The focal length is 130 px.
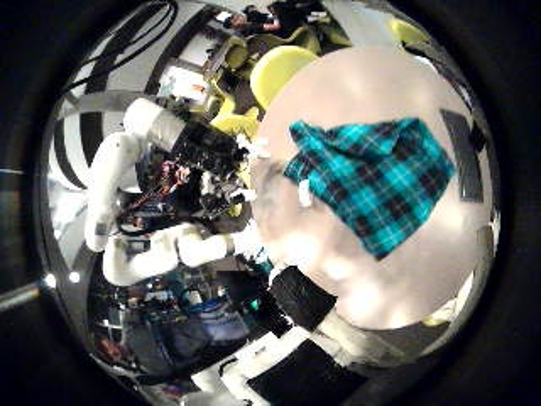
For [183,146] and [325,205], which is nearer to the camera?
[183,146]

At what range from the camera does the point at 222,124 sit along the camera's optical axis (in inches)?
33.27

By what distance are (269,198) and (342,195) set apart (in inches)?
10.55

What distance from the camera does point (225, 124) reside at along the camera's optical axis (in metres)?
0.852

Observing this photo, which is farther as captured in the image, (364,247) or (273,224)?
(273,224)

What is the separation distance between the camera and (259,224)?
0.486 meters

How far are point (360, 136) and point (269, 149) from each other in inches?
13.19

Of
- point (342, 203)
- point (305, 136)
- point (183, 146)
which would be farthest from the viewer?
point (305, 136)

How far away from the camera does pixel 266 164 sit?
1.570 ft

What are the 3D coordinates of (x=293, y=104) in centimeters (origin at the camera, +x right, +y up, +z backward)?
(10.0, 35.3, -39.7)

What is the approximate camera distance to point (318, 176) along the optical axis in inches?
10.54

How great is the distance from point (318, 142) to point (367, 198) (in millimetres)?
160

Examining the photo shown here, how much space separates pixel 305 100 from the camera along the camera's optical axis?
362mm

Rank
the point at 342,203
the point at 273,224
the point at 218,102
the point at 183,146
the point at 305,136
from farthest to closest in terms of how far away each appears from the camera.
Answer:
1. the point at 218,102
2. the point at 273,224
3. the point at 305,136
4. the point at 342,203
5. the point at 183,146

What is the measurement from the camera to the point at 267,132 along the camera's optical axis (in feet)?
1.578

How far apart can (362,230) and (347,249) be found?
3.52 inches

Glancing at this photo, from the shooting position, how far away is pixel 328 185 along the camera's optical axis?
239 mm

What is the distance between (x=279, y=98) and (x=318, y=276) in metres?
0.656

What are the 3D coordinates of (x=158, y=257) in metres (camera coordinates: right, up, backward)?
(-0.334, -0.180, -0.294)

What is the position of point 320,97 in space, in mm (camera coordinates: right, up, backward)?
(174, 331, -321)

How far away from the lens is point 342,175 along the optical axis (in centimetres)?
22.7

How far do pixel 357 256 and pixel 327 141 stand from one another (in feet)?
0.884

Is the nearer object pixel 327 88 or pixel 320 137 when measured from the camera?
pixel 320 137
